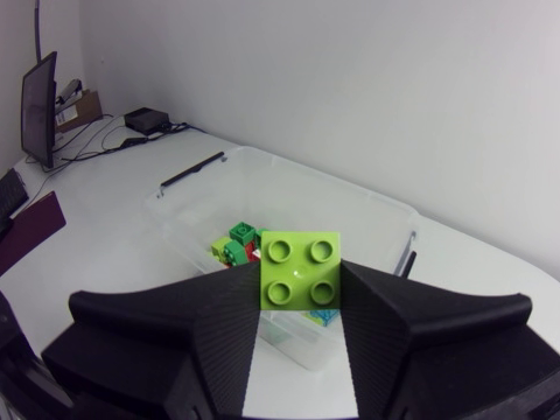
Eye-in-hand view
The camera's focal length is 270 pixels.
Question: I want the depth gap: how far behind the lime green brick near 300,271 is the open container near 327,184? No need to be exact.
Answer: 0.23 meters

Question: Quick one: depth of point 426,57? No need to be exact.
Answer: 0.38 meters

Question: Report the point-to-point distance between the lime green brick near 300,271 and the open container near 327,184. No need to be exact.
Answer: 0.24 meters

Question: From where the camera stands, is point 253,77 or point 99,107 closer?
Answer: point 253,77

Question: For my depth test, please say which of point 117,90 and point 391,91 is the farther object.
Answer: point 117,90

